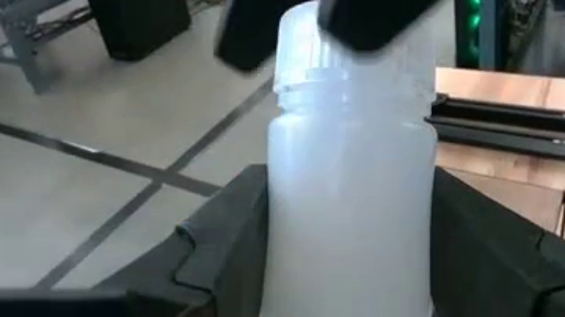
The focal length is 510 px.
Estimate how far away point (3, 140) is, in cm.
270.8
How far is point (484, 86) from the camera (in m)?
0.72
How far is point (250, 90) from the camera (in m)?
2.71
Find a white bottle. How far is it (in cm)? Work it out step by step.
Location: (349, 211)
Endpoints: (269, 179), (432, 185)
Size in the image = sqrt((432 - 269)^2 + (185 - 179)^2) = 163 px
Real size: about 3.0 cm
Depth = focal length * real size / size in the image = 510 * 3.0 / 163 = 9.4 cm
